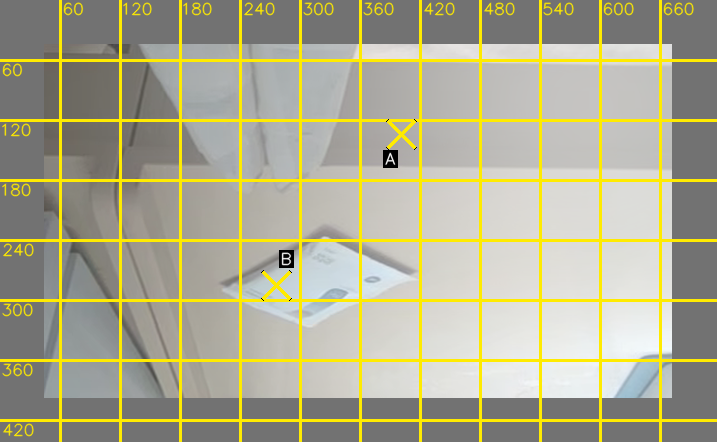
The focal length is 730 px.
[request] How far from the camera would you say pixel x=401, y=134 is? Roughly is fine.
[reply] 482 mm or so.
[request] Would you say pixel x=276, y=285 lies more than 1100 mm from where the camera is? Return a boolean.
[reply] false
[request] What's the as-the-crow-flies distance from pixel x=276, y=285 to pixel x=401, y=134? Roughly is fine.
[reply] Roughly 176 mm in a straight line.
